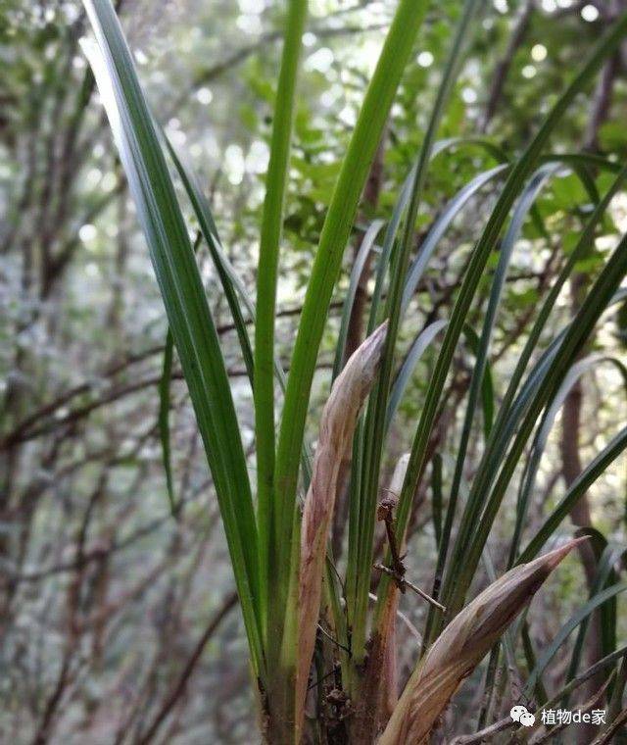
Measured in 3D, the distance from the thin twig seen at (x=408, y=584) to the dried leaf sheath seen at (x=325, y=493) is 0.046 m.
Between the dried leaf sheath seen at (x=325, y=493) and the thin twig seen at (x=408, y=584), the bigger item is the dried leaf sheath.
